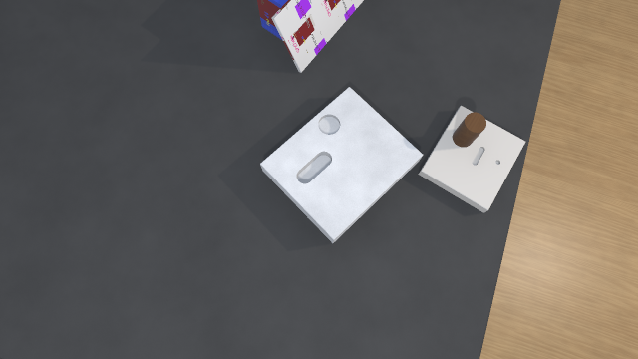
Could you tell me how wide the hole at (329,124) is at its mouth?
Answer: 2.1 centimeters.
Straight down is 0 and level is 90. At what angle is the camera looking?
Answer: 17 deg.
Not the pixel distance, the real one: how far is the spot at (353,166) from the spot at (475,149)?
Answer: 12.1 centimeters.
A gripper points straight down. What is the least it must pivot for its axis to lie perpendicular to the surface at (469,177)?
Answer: 0 deg.
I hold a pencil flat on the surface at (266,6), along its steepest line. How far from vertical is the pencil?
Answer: 0 deg.
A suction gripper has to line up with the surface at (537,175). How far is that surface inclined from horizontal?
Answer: 0 deg.
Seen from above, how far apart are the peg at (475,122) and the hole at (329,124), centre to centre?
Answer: 13.0 centimeters.
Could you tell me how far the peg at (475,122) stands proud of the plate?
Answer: 3.6 centimeters.
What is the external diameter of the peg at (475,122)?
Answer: 2.0 centimeters.
